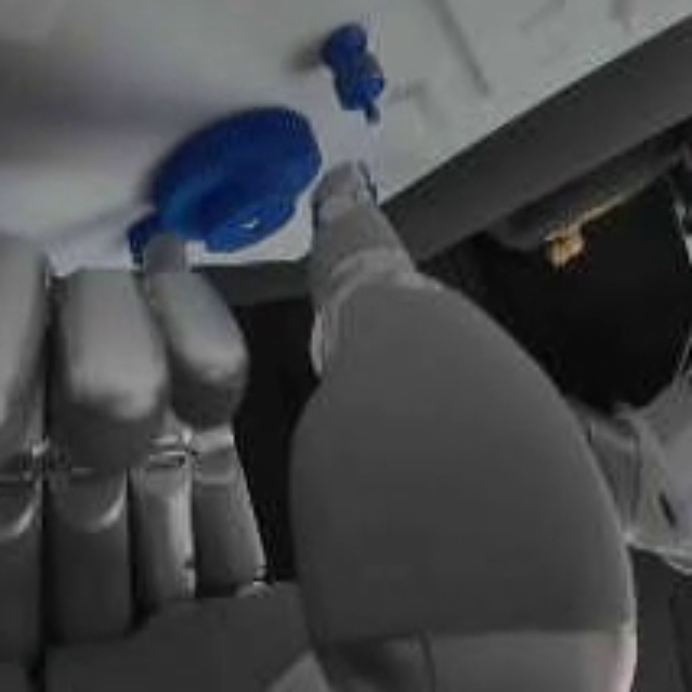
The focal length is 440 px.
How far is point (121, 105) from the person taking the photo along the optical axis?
91 millimetres

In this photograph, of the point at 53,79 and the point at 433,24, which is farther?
the point at 433,24

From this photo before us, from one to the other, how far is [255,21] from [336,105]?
0.056 meters

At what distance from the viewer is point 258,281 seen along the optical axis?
0.350 metres

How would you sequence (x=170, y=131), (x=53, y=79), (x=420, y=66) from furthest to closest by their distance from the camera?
(x=420, y=66)
(x=170, y=131)
(x=53, y=79)

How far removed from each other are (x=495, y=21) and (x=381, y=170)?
103 millimetres

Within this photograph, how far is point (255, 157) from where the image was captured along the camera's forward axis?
0.399 ft

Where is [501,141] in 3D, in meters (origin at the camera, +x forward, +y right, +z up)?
(0.279, 0.108, 0.109)

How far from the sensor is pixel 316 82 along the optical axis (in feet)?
0.406

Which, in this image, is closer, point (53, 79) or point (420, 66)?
point (53, 79)

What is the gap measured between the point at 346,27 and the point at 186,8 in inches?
1.76

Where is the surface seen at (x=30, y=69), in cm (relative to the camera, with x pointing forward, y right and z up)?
(6.5, -6.1, 4.5)

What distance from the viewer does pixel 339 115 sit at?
0.148m

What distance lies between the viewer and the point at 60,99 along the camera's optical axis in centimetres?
7.7

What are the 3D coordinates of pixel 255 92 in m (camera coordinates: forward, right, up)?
(0.114, -0.024, 0.058)

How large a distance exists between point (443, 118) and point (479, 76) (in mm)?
31

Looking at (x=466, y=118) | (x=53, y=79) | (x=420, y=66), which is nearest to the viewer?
(x=53, y=79)

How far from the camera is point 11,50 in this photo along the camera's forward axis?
0.058 meters

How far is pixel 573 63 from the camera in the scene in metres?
0.179

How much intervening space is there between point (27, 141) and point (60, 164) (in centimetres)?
1.5

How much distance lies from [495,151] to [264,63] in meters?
0.236

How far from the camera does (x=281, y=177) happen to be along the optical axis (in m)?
0.135
